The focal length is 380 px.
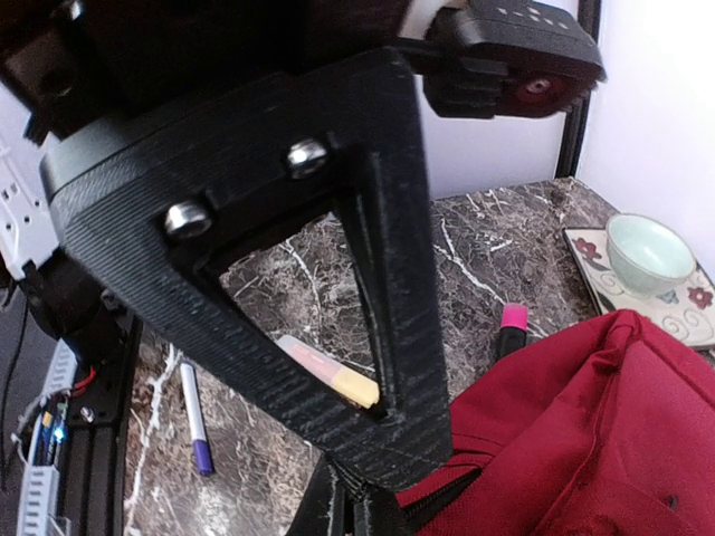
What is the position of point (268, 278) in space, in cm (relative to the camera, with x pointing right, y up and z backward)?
(-9.4, -1.1, -45.3)

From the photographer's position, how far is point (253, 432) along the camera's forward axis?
0.301 m

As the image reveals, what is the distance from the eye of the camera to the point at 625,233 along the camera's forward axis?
1.223 ft

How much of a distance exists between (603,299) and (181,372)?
0.452m

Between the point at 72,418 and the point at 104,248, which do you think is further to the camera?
the point at 72,418

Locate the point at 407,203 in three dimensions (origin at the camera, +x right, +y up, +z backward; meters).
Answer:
(0.010, 0.011, -0.062)

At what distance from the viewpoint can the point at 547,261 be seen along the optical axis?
16.99 inches

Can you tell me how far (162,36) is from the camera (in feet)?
0.133

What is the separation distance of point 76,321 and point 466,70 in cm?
38.6

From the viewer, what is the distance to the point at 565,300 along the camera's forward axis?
0.381m

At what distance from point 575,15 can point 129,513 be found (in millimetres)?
866

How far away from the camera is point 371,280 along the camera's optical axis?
70mm

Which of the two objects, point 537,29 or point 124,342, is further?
point 124,342

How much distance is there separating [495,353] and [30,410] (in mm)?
504

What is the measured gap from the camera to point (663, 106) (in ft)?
1.281

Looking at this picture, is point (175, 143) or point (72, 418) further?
point (72, 418)

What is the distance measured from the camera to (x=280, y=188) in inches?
2.33

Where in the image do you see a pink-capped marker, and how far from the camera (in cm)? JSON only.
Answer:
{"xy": [512, 327], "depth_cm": 34.5}
